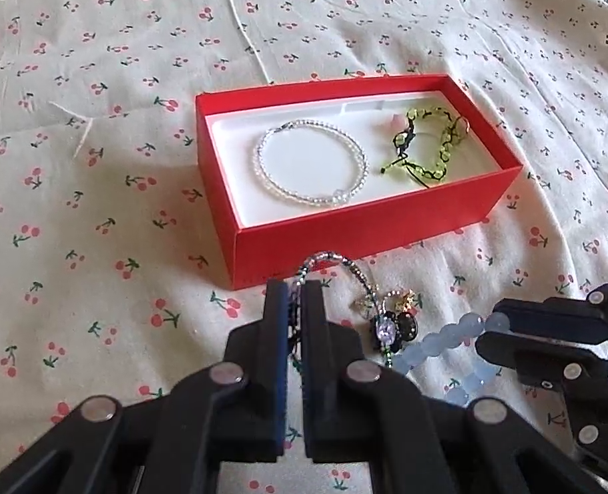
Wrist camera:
**Tell me the distance between the camera and the surface at (74, 204). In cm, please.**
About 21.2 cm.

**At what distance from the camera does the surface at (81, 239) appear (cm)?**
About 20.3 cm.

**How far is the surface at (595, 146) from me, looking through this camera (cm)?**
About 33.0 cm.

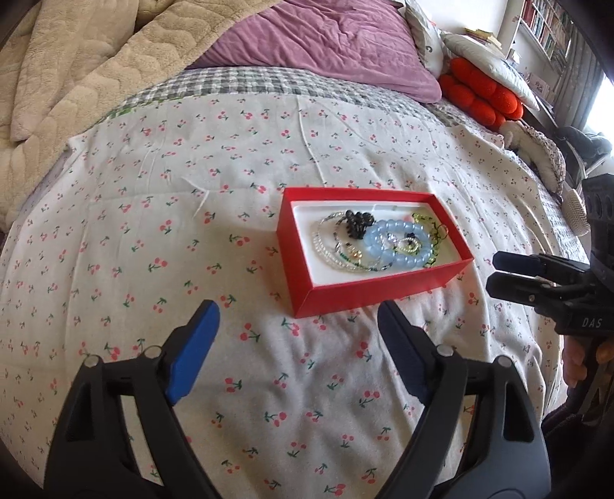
**Tell me the distance between the camera and the surface at (131, 310). In cm, please.**
About 15.5 cm.

**At what distance from the camera does the surface at (335, 215) appear (cm)?**
About 20.7 cm.

**How far is the surface at (380, 89) from me, looking through this camera (cm)?**
About 51.6 cm.

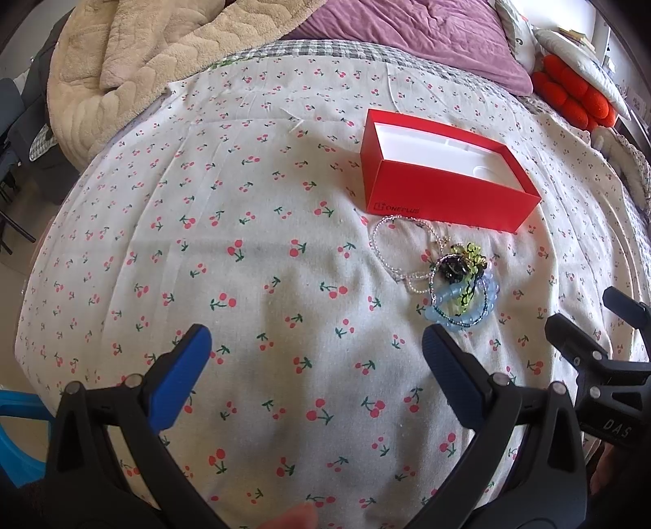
**Tell me the distance between the camera and the surface at (254, 175). In cm, please.**
About 22.5 cm.

**At what distance from the camera does the surface at (334, 44) appear (cm)?**
About 37.9 cm.

**How far is the surface at (163, 227) from me, looking through this camera (cm)?**
About 20.0 cm.

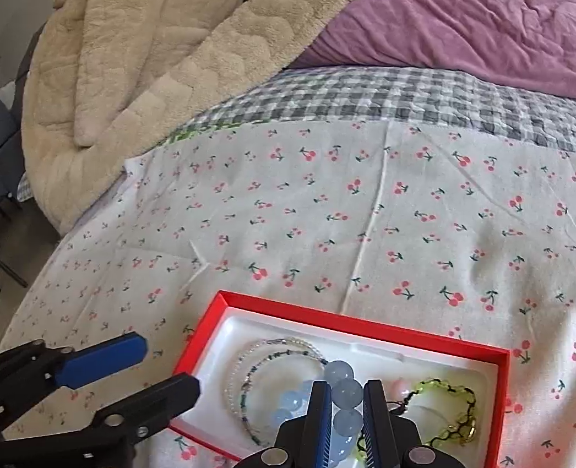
**Tell me the distance between the camera and the surface at (336, 284). In cm, please.**
About 25.4 cm.

**At what distance from the camera does the surface at (359, 396) appear (cm)?**
About 11.6 cm.

**How far is the surface at (508, 219) from me, looking through this camera (cm)?**
About 25.3 cm.

